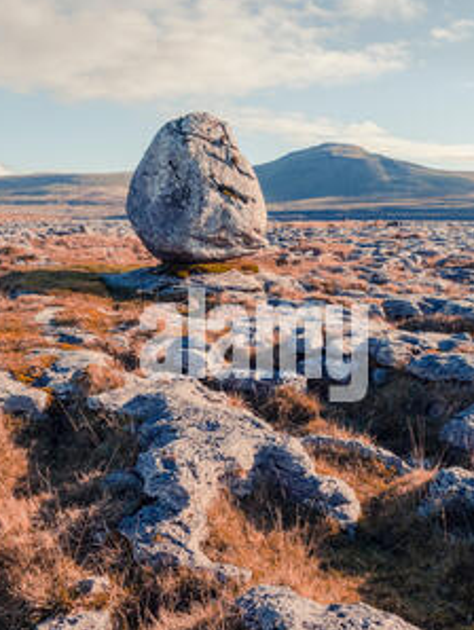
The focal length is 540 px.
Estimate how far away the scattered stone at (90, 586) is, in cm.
528.1
